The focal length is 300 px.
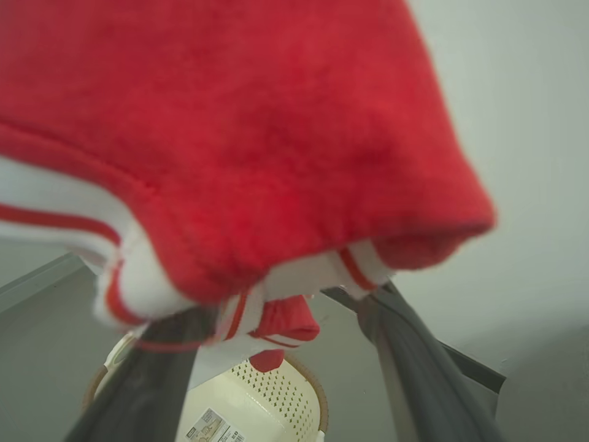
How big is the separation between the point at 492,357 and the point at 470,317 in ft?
0.295

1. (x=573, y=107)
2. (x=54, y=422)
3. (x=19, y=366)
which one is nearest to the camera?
(x=573, y=107)

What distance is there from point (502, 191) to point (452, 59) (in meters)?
0.195

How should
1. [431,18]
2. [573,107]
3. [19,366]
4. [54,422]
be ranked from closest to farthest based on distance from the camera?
[573,107], [431,18], [54,422], [19,366]

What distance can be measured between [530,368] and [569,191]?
31.7cm

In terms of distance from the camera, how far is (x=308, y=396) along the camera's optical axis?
426mm

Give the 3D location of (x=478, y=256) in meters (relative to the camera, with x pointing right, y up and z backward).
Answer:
(0.301, -0.058, -0.475)

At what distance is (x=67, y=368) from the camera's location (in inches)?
22.46

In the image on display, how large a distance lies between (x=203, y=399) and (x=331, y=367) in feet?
0.839

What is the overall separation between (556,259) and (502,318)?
13.8 cm

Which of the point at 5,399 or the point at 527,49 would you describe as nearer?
the point at 527,49

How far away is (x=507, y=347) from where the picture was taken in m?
0.494

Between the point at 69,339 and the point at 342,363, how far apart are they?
0.585 m

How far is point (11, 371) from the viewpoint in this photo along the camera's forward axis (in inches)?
21.76

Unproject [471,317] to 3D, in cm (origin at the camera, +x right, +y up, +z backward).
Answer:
(32.1, -17.4, -51.9)

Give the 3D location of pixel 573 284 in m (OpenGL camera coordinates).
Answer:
(0.400, -0.090, -0.400)

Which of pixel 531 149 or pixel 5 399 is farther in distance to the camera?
pixel 5 399

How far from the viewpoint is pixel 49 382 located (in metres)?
0.541

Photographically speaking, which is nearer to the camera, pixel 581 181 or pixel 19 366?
pixel 581 181

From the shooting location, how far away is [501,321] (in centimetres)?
48.6

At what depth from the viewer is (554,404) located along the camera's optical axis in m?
0.359

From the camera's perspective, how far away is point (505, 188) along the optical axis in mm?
418

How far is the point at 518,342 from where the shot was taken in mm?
479
